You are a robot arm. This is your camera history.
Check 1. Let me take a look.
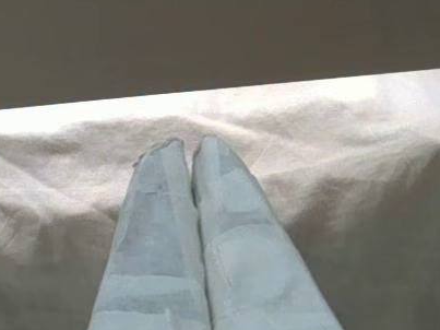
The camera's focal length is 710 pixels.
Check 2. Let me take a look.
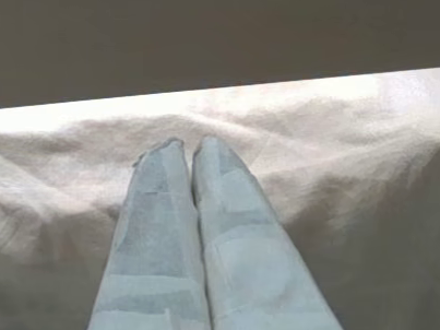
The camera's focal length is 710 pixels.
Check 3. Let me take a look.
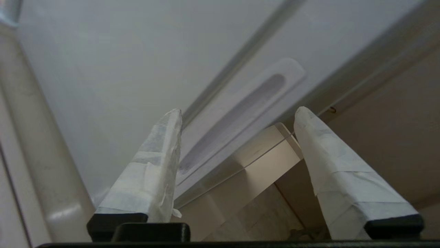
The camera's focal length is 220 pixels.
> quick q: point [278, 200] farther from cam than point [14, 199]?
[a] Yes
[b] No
[a]
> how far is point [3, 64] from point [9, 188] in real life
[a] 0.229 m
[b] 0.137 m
[a]
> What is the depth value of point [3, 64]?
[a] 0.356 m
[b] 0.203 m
[a]
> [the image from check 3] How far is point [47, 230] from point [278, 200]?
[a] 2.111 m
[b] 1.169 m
[a]
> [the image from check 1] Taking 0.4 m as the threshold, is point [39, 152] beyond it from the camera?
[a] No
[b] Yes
[b]
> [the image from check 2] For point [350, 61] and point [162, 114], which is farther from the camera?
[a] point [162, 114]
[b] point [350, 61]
[a]
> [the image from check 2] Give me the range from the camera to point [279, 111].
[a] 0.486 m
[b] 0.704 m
[b]
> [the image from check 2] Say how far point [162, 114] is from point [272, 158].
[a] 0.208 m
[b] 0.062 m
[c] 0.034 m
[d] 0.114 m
[d]
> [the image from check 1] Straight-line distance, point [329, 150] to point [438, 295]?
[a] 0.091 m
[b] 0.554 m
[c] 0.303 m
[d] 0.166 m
[d]
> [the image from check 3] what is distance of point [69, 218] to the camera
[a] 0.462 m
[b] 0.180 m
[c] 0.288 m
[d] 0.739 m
[c]
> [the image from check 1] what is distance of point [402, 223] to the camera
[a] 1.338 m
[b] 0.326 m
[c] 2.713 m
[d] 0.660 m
[d]
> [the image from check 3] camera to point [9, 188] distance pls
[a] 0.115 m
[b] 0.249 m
[b]
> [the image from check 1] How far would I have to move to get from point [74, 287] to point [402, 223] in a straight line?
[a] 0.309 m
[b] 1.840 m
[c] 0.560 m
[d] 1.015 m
[a]
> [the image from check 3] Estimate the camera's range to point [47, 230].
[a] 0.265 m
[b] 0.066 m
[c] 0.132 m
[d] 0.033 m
[a]
